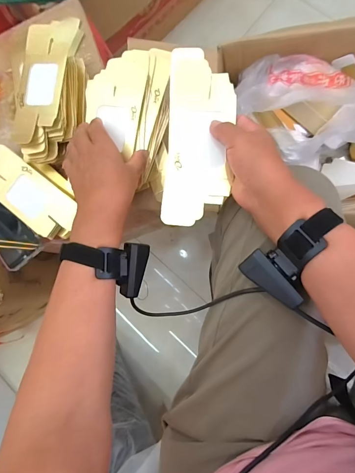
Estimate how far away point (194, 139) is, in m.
0.373
